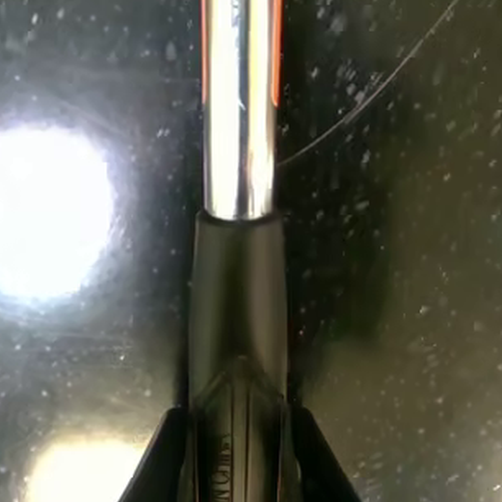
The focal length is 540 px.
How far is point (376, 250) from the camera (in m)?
0.088
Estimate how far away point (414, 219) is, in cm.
8.7
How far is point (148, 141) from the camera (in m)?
0.084
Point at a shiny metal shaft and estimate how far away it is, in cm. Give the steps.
Location: (240, 130)
Endpoints: (204, 86), (278, 86)
Size in the image = 278 - 204 = 74 px
Real size ≈ 1.0 cm
Distance from the camera = focal length × real size / size in the image = 540 × 1.0 / 74 = 7.3 cm
